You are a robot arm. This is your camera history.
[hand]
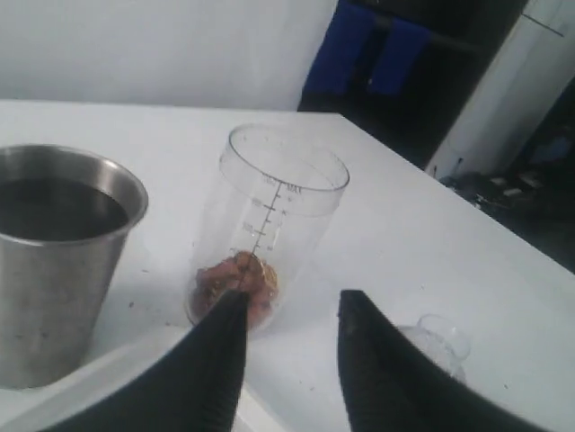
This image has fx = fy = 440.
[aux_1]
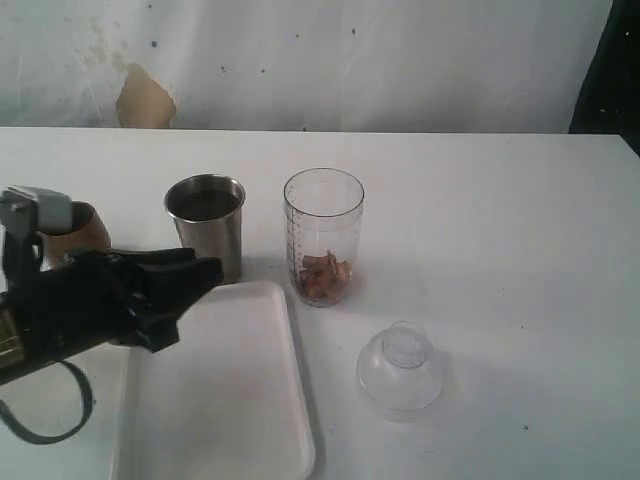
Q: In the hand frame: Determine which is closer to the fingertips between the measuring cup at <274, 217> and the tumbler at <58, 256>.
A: the tumbler
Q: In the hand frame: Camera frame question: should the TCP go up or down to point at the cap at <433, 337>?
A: down
